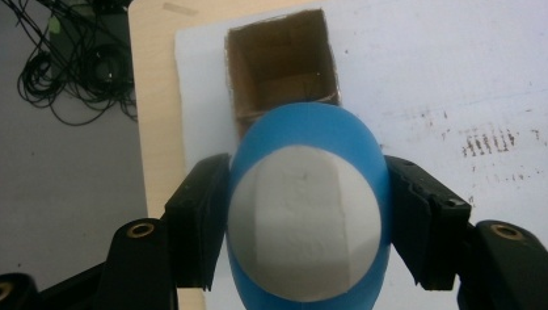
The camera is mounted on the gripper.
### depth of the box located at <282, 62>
0.380 m

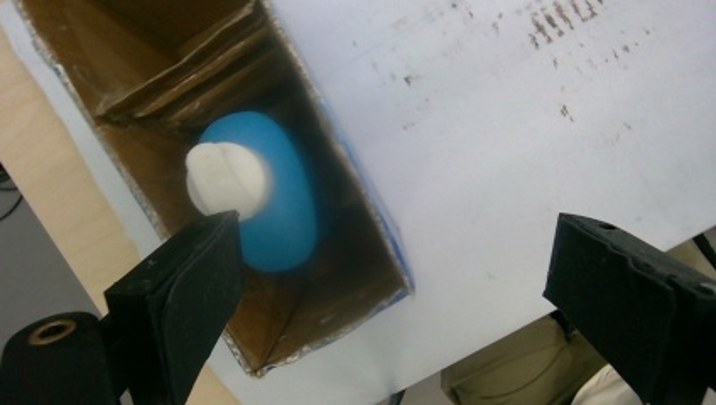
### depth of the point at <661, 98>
0.326 m

